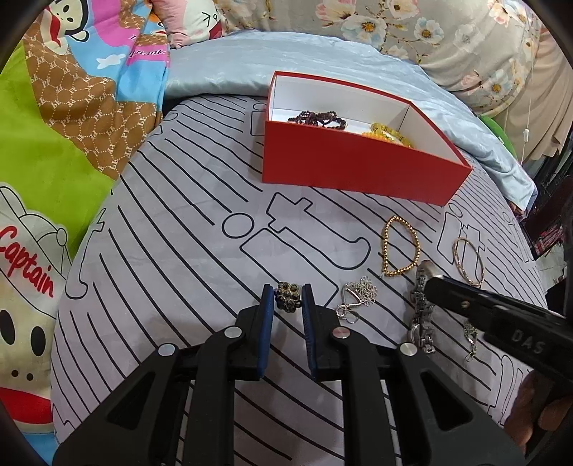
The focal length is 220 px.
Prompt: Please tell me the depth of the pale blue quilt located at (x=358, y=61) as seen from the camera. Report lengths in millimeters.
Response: 564 millimeters

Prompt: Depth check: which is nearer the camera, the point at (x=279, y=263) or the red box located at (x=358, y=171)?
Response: the point at (x=279, y=263)

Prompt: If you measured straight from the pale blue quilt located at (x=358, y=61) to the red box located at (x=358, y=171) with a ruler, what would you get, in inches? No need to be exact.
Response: 27 inches

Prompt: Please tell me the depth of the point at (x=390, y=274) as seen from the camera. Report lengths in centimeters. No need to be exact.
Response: 16 centimeters

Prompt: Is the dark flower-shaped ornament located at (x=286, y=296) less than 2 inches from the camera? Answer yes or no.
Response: no

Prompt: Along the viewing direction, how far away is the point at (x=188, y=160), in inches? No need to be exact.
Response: 8 inches

